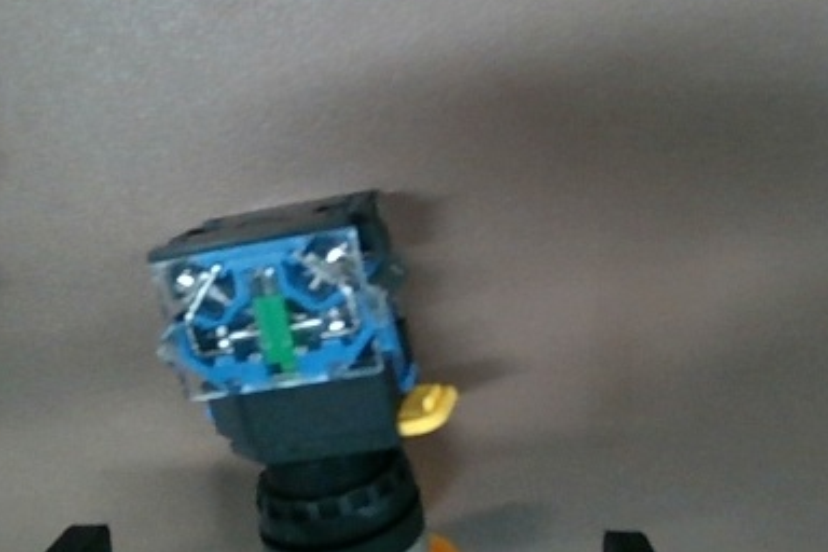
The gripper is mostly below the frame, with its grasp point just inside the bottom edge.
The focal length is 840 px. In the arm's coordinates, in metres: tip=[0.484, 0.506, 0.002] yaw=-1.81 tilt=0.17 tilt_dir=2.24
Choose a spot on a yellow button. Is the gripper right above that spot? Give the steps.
Yellow button: pixel (318, 440)
Going straight down, the gripper lands at: (364, 550)
Offset right in the image ≈ -0.003 m
Offset up in the image ≈ 0.035 m
Image right, in the arm's axes = (cos(yaw), sin(yaw)) = (cos(-1.81), sin(-1.81)) = (-0.237, -0.972)
Image up, in the arm's axes = (-sin(yaw), cos(yaw)) = (0.972, -0.237)
Move = offset right × image right + offset up × image up = -0.003 × (-0.237, -0.972) + 0.035 × (0.972, -0.237) = (0.035, -0.005) m
New position = tip + move = (0.484, 0.506) + (0.035, -0.005) = (0.519, 0.501) m
Length of the move = √(0.035² + (-0.005)²) = 0.035 m
Lined up (within 0.02 m)? 0.035 ≥ 0.02, so no
